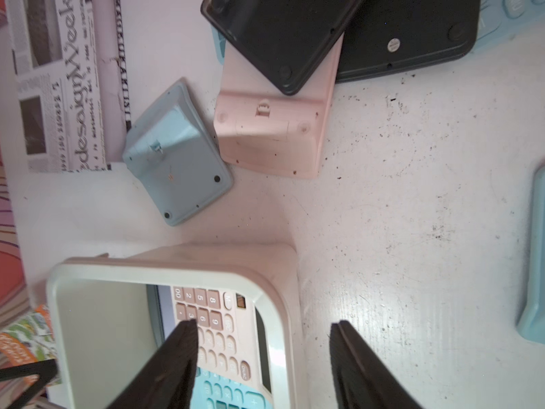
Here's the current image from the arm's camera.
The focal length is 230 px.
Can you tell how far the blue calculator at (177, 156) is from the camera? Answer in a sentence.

It's about 11.3 in away.

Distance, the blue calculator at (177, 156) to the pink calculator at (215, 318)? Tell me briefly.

Best guess: 7.2 in.

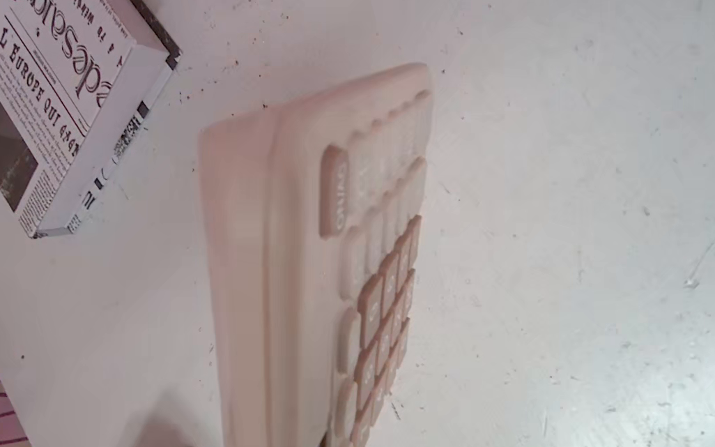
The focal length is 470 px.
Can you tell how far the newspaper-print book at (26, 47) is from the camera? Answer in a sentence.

It's about 12.6 in away.

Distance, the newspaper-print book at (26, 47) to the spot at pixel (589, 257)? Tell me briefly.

Best guess: 15.1 in.

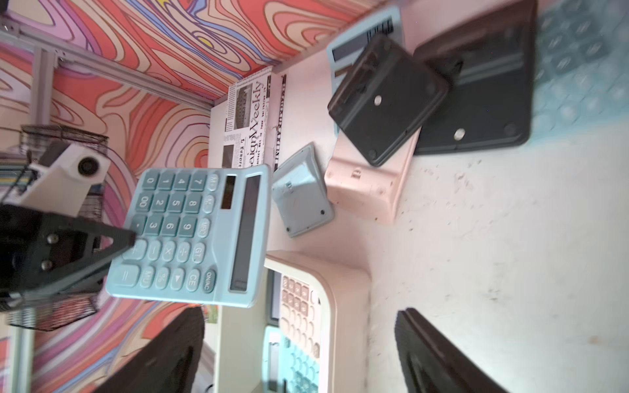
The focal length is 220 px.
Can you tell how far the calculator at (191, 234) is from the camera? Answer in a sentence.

It's about 8.1 in away.

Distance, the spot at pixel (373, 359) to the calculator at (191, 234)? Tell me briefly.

Best guess: 12.2 in.

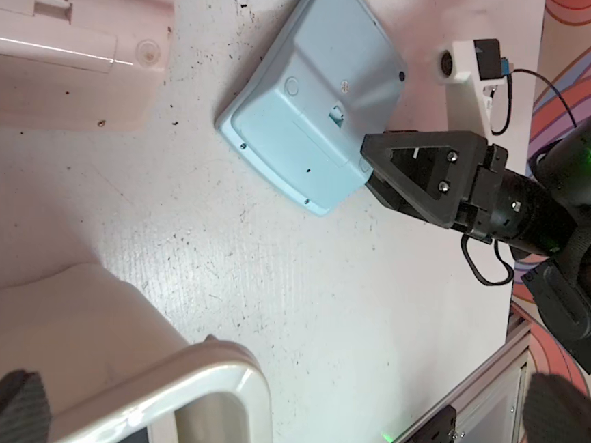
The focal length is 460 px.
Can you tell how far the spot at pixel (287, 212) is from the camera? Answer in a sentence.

It's about 14.3 in away.

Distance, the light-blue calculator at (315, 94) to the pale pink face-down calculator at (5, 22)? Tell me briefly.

Best guess: 7.4 in.

